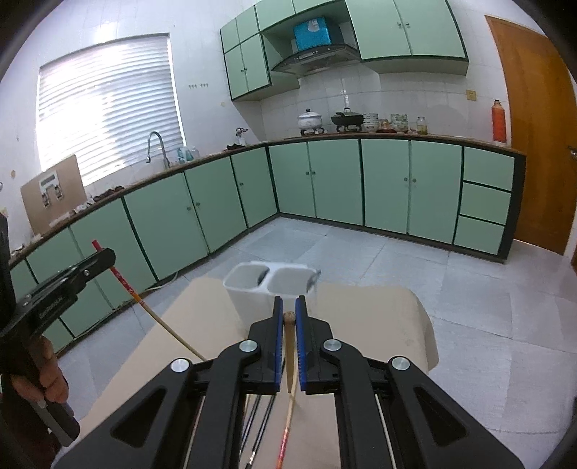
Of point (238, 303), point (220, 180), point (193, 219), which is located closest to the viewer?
point (238, 303)

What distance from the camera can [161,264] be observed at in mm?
1452

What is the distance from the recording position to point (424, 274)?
3.840 feet

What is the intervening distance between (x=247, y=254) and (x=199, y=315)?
127.8cm

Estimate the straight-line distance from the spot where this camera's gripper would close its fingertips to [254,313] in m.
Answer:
0.262

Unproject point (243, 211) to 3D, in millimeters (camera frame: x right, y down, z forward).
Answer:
(-403, -303, 1957)

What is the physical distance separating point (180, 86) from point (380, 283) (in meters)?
2.473

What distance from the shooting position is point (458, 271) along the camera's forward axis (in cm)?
110.6

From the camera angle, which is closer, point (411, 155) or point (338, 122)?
point (411, 155)

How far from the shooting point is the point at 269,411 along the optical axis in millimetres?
259

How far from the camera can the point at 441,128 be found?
52.35 inches

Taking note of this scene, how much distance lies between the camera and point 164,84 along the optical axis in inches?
58.11

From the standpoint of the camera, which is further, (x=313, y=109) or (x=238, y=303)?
(x=313, y=109)

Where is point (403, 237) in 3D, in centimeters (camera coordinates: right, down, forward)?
(87.8, -5.9, 153.4)

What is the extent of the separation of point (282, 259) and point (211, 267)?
0.568 meters

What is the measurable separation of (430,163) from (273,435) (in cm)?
152.3

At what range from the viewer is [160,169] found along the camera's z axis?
5.697 feet

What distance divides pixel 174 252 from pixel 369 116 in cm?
176.1

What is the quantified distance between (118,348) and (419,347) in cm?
148.6

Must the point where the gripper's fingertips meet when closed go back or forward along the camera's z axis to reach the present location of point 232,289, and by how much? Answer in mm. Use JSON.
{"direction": "forward", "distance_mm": 214}

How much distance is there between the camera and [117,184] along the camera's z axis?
145.0cm

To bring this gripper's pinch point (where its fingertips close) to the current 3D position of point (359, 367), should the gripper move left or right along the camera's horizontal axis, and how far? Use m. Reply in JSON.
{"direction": "right", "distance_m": 0.023}

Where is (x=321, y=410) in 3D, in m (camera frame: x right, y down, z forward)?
(0.046, 0.237, 0.251)

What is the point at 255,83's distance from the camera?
1.772 meters

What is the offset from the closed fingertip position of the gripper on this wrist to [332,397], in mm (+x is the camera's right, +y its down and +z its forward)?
(63, 188, 138)

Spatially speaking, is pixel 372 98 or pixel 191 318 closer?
pixel 191 318

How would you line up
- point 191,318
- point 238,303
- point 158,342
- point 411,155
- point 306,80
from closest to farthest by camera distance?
1. point 238,303
2. point 158,342
3. point 191,318
4. point 411,155
5. point 306,80
